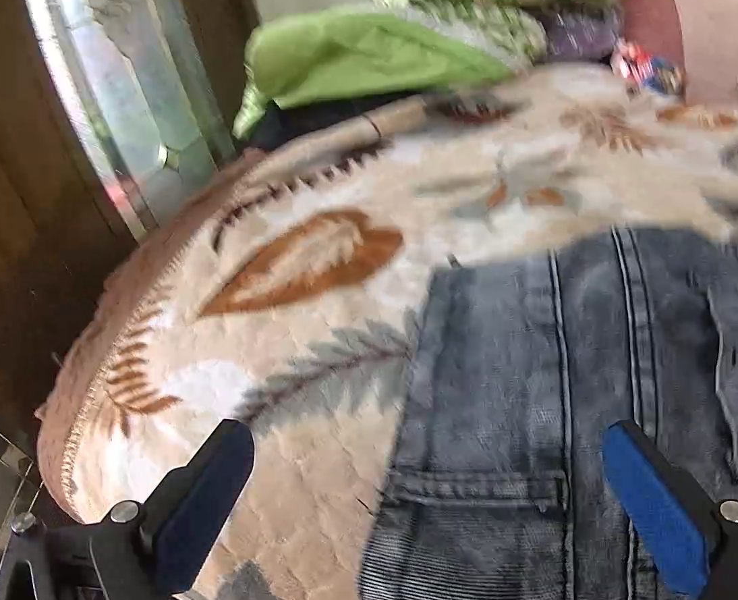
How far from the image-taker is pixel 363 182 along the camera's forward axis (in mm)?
410

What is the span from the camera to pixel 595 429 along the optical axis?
0.131 metres

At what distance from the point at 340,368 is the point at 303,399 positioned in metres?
0.028

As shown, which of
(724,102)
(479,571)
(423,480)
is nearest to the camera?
(479,571)

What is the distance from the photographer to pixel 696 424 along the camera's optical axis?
12.1cm

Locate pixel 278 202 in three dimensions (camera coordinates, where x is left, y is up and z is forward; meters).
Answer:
(0.091, 0.097, 0.401)

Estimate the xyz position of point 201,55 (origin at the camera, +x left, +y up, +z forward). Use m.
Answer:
(0.416, 0.570, 0.800)

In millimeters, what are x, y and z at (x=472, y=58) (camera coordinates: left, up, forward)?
(-128, 324, 474)

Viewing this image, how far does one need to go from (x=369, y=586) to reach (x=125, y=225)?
2.696ft

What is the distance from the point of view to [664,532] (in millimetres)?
61

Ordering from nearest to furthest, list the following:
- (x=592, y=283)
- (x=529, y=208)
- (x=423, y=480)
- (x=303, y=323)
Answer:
1. (x=423, y=480)
2. (x=592, y=283)
3. (x=303, y=323)
4. (x=529, y=208)

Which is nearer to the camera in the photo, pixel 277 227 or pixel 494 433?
pixel 494 433

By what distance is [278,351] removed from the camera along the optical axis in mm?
260

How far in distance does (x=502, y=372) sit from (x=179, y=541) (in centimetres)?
13.2

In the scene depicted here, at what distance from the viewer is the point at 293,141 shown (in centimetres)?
48.5

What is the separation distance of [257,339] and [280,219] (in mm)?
146

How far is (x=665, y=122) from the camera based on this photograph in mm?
397

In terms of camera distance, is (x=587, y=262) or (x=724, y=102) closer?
(x=587, y=262)

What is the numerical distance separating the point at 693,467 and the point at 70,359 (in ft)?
1.633

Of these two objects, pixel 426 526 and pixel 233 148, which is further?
pixel 233 148

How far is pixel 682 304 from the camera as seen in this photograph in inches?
6.17

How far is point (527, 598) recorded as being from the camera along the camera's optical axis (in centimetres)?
9.7

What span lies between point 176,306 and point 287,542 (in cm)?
22.6
